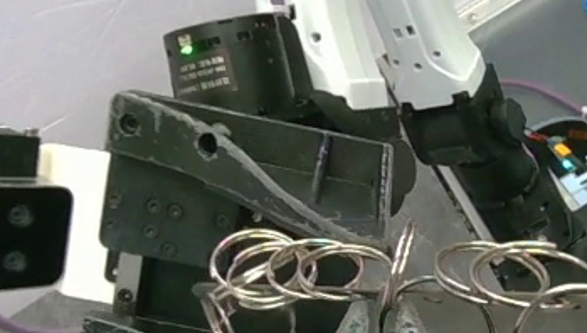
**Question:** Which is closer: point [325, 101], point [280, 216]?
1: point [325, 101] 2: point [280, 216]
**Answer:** 2

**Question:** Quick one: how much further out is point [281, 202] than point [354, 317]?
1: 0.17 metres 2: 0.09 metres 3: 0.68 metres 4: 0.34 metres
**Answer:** 2

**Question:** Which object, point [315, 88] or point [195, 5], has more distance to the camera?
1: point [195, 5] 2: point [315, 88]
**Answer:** 1

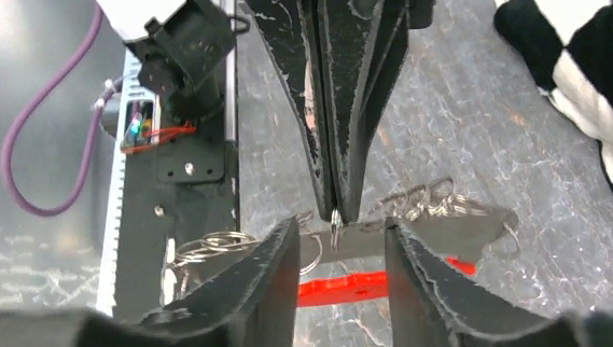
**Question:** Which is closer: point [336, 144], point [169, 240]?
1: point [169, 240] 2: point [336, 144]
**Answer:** 2

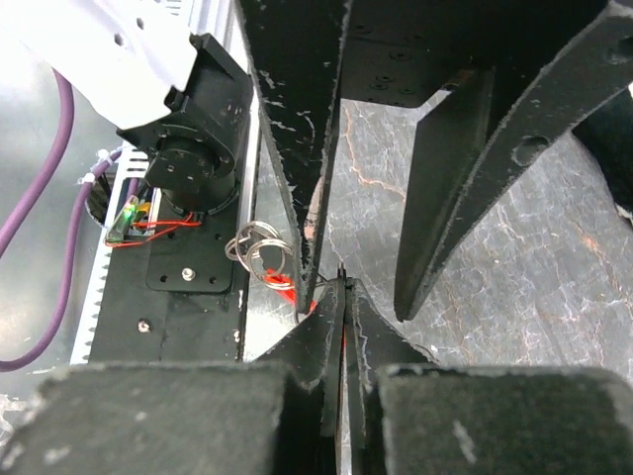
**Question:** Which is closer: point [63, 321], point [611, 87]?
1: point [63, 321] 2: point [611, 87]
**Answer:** 2

